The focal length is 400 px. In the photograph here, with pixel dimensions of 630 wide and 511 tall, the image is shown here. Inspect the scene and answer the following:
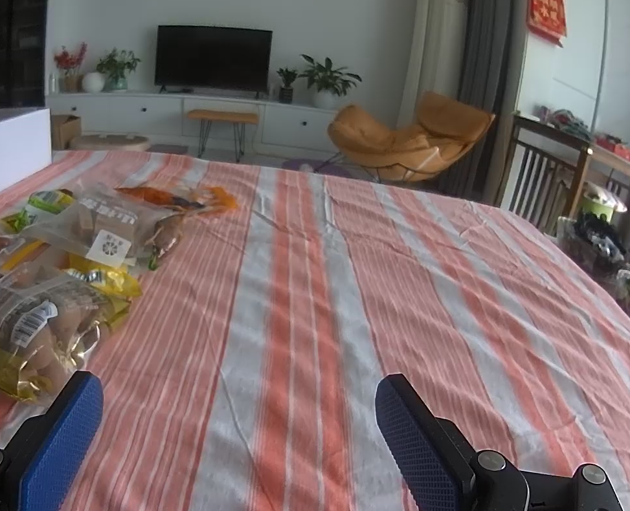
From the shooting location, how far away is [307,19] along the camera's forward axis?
267.8cm

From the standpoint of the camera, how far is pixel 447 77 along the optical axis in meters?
2.614

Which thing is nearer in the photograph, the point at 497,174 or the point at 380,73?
the point at 497,174

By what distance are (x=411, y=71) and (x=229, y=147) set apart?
1495 mm

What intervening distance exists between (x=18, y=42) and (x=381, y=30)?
3.010m

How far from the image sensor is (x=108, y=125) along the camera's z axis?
2.698m

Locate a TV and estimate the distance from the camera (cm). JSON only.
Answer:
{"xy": [213, 58], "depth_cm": 271.3}

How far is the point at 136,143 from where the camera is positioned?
8.562ft

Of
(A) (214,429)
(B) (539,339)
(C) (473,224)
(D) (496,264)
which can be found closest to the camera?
(A) (214,429)

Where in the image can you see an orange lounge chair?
(409, 139)

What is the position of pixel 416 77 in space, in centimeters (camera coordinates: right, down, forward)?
(80.6, -131.1, 271.5)

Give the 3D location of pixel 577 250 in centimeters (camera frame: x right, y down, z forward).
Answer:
(59.4, -1.8, 75.1)

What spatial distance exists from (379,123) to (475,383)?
223.6 cm

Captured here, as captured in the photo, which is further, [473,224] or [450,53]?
[450,53]

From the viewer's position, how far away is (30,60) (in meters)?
2.419

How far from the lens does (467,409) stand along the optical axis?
0.247m

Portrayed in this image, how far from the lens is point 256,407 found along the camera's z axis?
0.727 ft

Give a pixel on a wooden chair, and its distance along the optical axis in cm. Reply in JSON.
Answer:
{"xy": [551, 178], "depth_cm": 189.4}

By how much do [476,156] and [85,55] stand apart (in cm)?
307.5

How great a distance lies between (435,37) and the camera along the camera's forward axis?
98.58 inches
